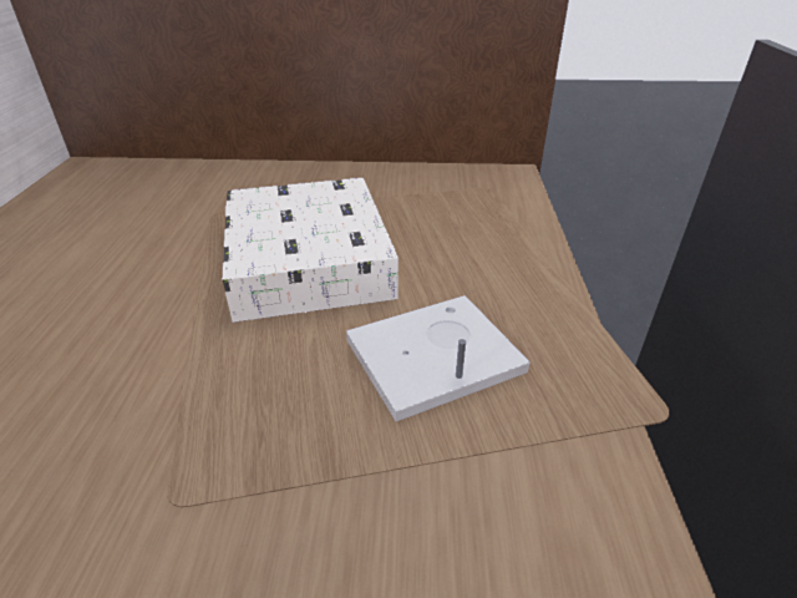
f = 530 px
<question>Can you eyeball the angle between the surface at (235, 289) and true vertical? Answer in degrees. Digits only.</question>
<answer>0</answer>
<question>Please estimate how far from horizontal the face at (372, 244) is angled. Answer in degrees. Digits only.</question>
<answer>0</answer>
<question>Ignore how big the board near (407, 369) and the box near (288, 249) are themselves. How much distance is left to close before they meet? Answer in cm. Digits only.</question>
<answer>4.4</answer>
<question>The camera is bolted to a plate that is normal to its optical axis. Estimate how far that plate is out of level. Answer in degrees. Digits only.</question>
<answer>53</answer>
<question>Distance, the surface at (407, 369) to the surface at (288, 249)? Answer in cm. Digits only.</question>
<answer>20.7</answer>
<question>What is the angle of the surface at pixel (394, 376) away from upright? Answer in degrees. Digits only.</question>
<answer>90</answer>
